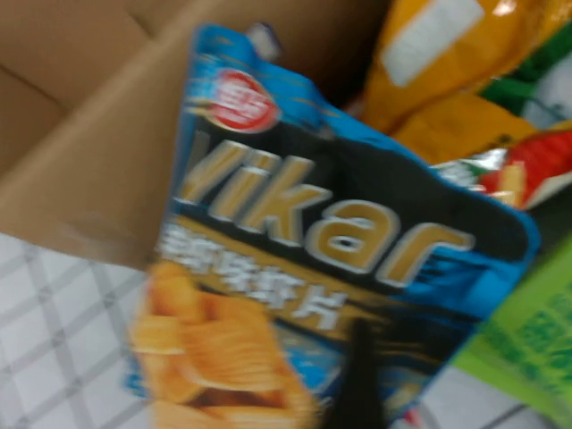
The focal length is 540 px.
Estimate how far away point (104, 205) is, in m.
0.27
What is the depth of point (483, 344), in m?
0.24
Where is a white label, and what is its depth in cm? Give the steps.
Location: (445, 20)
Opposite edges: (413, 18), (444, 52)
Size in pixels = √((444 - 413)² + (52 - 18)²) = 46 px
Physical size ≈ 1.8 cm
Depth = focal length · physical size / size in pixels = 540 · 1.8 / 46 = 21.1 cm
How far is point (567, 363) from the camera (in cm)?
21.6
